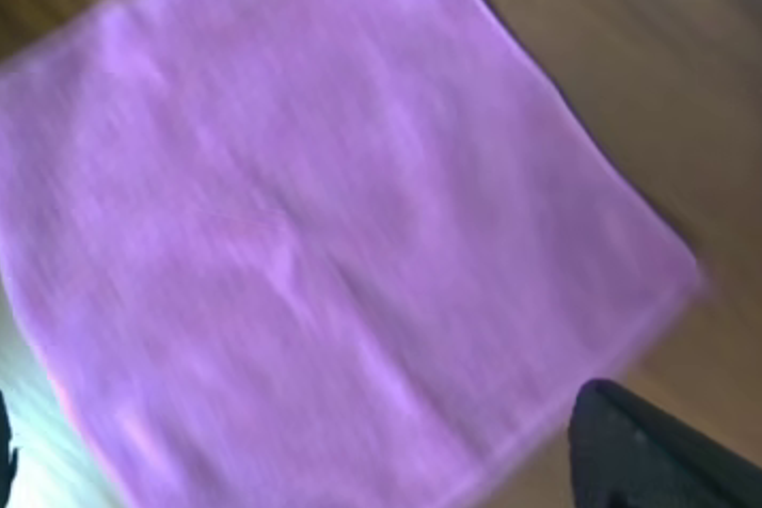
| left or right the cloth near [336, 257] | right |
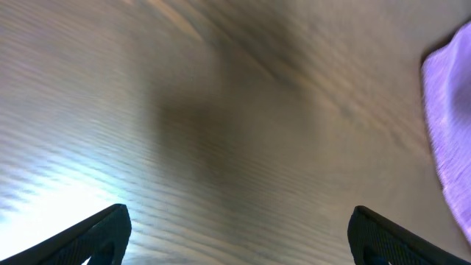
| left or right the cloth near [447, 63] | right |
